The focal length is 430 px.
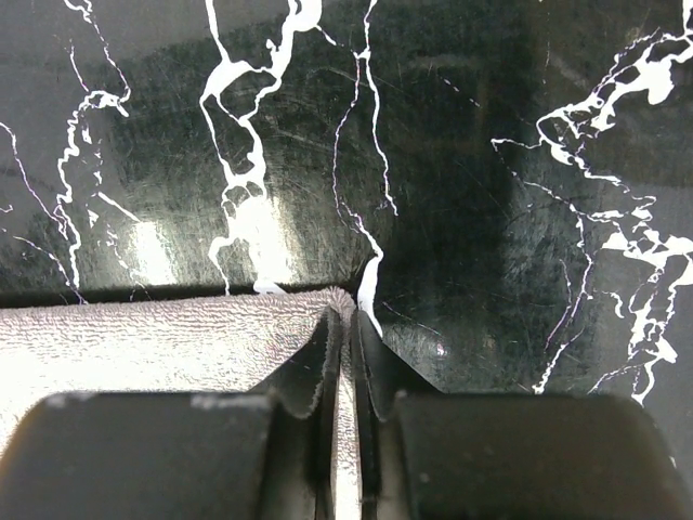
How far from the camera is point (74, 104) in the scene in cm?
14.2

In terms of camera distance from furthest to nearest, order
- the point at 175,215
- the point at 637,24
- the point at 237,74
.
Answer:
the point at 175,215 → the point at 237,74 → the point at 637,24

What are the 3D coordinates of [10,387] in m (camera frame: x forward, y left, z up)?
(0.176, 0.143, -0.051)

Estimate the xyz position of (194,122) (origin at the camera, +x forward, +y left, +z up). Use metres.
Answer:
(0.138, 0.051, 0.046)

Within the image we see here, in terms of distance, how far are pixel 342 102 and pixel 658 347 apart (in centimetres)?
13.0

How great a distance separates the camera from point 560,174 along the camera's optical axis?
126mm

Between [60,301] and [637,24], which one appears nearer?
[637,24]

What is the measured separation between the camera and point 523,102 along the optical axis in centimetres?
12.1

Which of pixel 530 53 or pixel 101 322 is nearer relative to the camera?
pixel 530 53

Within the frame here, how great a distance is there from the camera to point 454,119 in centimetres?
12.5

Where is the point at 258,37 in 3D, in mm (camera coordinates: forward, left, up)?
(126, 28, 68)

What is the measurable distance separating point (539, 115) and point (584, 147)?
16 mm

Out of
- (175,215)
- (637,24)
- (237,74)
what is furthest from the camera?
(175,215)

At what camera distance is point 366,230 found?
141 millimetres

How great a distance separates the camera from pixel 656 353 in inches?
5.53

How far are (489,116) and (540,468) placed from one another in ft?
0.371

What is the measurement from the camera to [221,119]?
0.136 metres

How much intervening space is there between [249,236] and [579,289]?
0.368 ft

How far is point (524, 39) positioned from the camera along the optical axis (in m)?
0.115

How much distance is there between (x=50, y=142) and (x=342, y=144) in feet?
0.346

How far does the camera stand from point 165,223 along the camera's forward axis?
0.153 m

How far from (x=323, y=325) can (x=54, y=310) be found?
11.9 cm

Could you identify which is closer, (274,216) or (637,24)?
(637,24)
